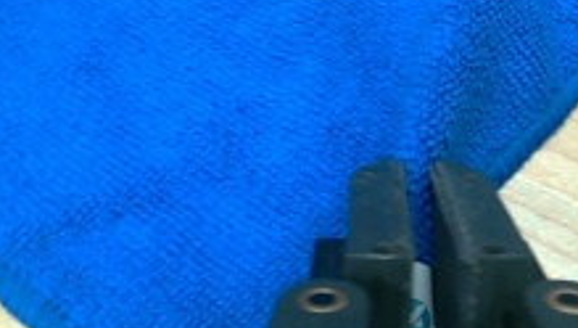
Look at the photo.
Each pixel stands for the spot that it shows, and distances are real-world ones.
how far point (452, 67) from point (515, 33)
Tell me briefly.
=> ~18 mm
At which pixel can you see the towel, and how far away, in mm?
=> (204, 25), 135 mm
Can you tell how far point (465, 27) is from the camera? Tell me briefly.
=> Roughly 109 mm.
